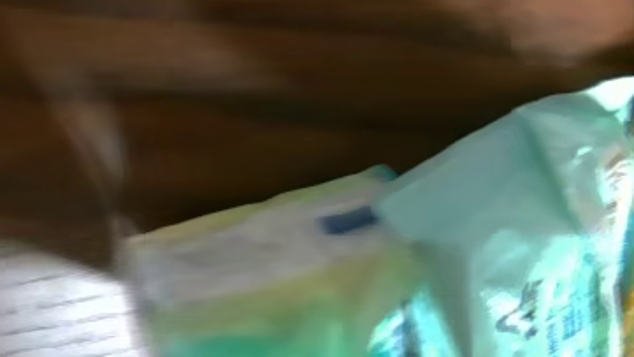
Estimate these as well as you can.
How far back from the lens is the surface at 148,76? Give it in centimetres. 9.2
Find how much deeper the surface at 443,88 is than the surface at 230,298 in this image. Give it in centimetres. 2.8
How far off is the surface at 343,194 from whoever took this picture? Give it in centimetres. 10.1
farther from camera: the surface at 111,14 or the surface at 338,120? surface at 338,120
